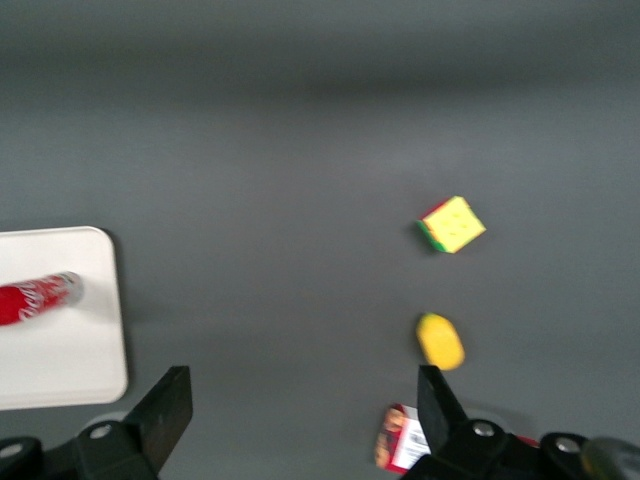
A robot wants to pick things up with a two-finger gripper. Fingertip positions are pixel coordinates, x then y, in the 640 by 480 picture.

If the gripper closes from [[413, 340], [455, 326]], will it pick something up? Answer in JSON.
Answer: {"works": true}

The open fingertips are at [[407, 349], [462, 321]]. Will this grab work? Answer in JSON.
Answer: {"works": true}

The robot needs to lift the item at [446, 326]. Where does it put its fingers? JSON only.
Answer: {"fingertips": [[415, 348], [457, 331]]}

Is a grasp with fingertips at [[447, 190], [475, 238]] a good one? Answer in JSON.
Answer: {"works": true}

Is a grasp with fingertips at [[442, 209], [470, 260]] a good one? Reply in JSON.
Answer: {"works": false, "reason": "finger_hits_object"}

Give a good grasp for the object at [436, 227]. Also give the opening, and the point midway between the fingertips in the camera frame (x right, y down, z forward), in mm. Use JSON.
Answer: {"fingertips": [[424, 246], [470, 204]], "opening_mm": 87, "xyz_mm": [173, -21, 542]}

